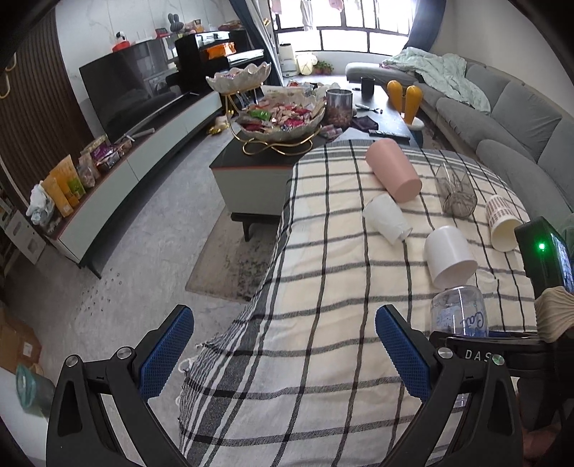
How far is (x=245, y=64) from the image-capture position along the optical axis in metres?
1.883

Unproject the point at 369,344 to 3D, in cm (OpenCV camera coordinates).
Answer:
(9.4, 11.2, 21.5)

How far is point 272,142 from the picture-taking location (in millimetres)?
592

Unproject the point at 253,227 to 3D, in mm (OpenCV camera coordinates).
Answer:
(-142, -75, 1007)

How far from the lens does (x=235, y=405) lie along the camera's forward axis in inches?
6.17

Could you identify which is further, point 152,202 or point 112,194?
point 152,202

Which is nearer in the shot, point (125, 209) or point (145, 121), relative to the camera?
point (125, 209)

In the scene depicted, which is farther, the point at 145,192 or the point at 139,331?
the point at 145,192

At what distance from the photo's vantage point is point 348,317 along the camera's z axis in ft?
0.787

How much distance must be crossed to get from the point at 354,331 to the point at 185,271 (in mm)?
867

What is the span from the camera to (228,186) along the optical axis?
703 mm

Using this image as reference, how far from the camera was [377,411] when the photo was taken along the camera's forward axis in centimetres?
16.4

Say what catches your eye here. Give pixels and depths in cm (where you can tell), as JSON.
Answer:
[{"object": "grey sofa", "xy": [520, 119]}, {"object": "snack bowl", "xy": [283, 122], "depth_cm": 59.2}, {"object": "cloth", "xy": [323, 287], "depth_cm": 26.7}]

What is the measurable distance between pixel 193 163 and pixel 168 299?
3.691ft

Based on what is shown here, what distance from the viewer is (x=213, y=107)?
70.79 inches

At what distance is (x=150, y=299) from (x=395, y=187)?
3.299 feet

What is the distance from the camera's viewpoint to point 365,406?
17.0 centimetres

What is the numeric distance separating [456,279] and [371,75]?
96.48 inches
